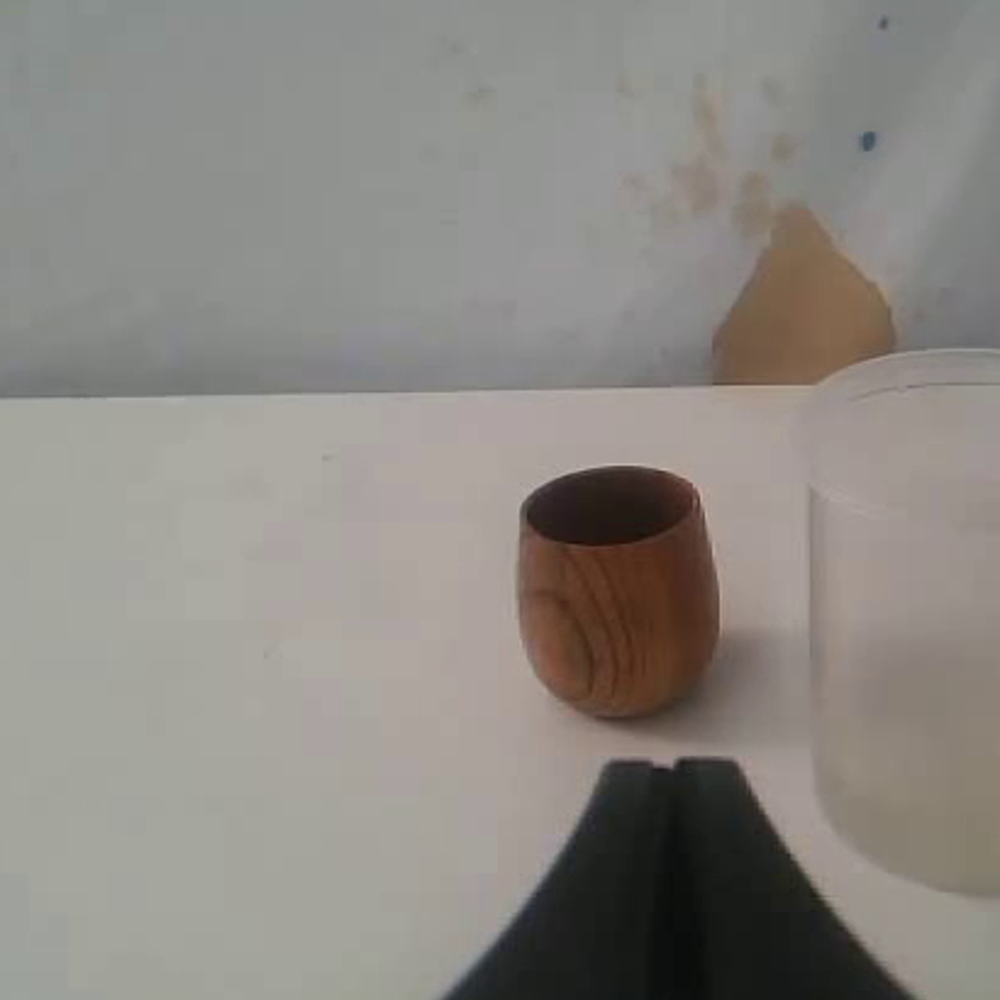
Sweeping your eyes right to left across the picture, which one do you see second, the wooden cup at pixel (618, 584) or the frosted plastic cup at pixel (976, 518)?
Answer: the wooden cup
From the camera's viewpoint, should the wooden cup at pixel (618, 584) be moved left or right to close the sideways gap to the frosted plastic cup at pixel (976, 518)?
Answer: right
